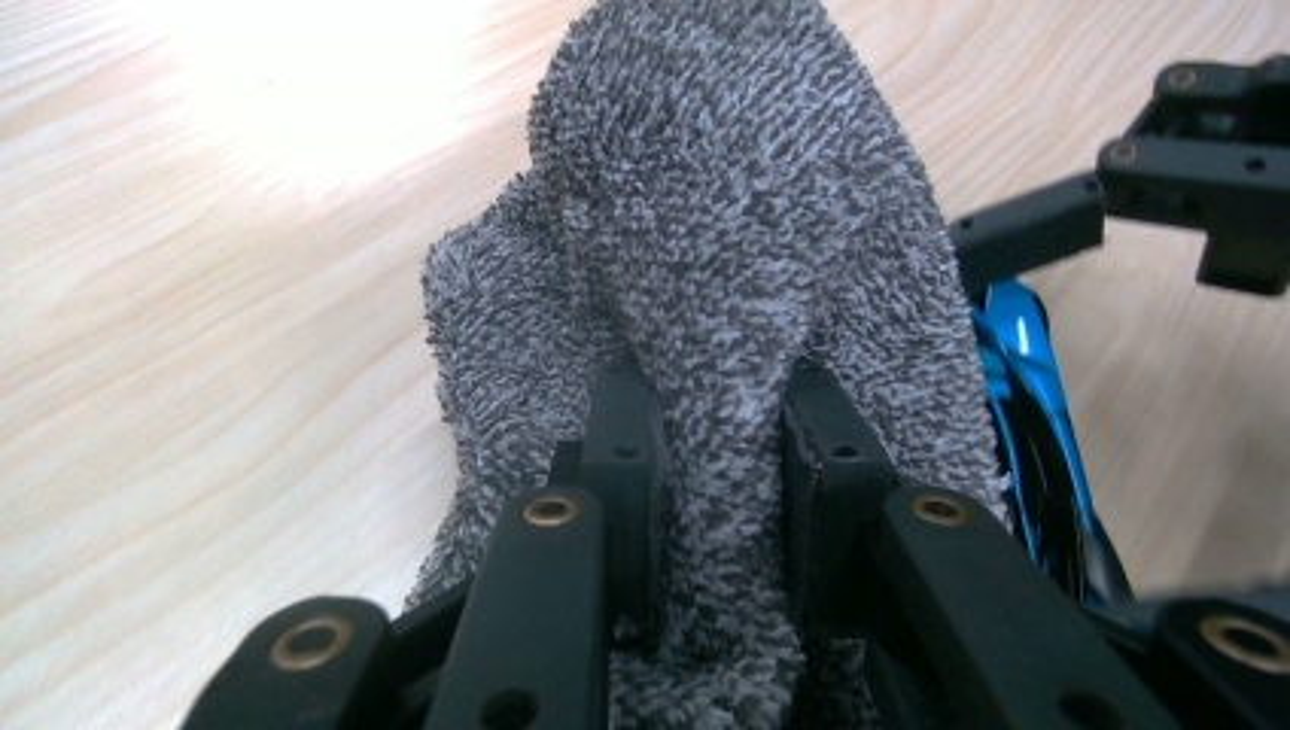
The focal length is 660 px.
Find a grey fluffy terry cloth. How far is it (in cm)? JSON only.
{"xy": [713, 238], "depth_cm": 7.6}
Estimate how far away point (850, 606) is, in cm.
7.4
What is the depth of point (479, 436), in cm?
9.3
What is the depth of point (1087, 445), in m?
0.193
